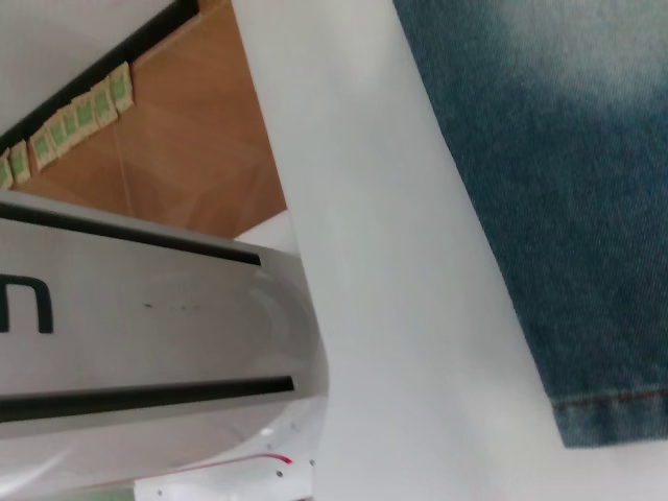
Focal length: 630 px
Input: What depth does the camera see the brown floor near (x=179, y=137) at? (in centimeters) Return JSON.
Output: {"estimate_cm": 141.4}
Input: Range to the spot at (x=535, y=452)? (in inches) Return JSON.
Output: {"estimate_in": 10.0}
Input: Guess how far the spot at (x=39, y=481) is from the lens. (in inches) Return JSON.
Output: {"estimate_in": 19.3}
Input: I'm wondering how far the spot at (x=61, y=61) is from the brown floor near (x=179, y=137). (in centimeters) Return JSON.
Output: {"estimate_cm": 36.8}
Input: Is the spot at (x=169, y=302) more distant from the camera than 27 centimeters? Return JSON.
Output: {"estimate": true}
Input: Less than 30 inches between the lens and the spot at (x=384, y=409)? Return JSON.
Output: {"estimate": true}
